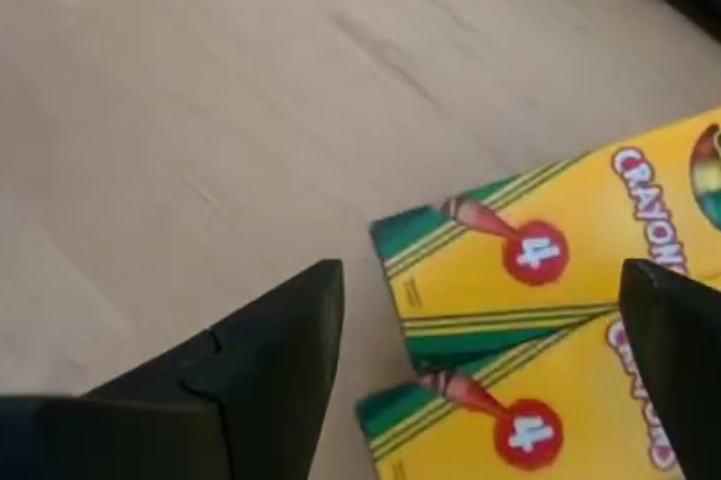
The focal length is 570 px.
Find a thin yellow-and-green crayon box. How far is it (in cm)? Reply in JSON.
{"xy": [503, 259], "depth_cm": 13.0}
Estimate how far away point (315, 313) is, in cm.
8.5
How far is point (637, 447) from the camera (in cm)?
12.2
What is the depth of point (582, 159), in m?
0.133
